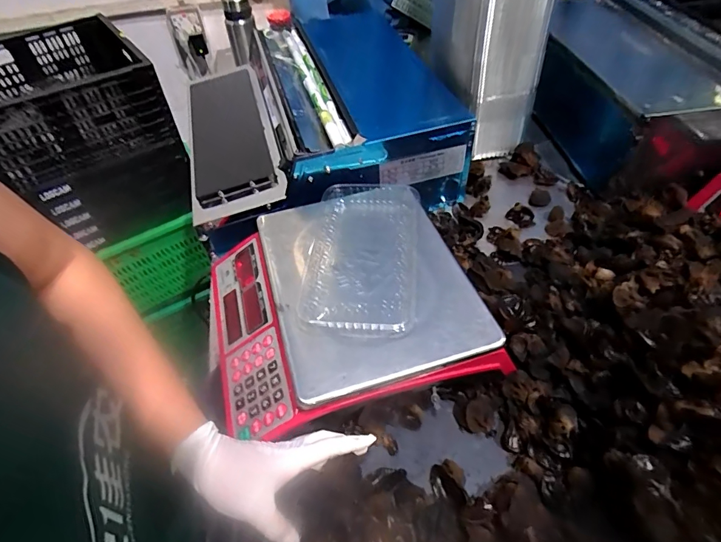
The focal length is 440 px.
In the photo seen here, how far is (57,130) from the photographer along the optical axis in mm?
922

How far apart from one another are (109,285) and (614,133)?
758 millimetres

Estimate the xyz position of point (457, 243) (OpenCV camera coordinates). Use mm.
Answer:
(152, -43, 680)

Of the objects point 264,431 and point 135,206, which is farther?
point 135,206

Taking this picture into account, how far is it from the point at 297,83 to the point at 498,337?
59.1cm

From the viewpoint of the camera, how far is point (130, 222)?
112.6 cm

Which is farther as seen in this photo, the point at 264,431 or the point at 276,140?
the point at 276,140

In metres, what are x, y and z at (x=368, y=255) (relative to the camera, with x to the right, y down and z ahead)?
(0.009, -0.019, 0.541)

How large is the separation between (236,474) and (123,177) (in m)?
0.938

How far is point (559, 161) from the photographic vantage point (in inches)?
33.05

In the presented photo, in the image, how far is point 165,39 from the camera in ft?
4.143

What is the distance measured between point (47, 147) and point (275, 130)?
1.833ft

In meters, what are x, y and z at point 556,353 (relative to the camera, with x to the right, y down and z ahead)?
(0.221, 0.093, 0.492)

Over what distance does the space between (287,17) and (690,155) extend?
3.362ft

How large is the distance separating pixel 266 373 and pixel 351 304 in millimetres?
122

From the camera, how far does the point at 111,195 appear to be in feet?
3.569

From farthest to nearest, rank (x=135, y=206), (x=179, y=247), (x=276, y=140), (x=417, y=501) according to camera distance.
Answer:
(x=179, y=247) → (x=135, y=206) → (x=276, y=140) → (x=417, y=501)

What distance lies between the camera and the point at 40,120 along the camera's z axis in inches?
35.70

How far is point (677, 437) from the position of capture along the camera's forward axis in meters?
0.349

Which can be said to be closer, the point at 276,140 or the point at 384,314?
the point at 384,314

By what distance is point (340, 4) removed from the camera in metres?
1.279

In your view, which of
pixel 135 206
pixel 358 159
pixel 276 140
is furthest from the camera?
pixel 135 206

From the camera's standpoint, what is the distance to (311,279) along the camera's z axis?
52.3cm
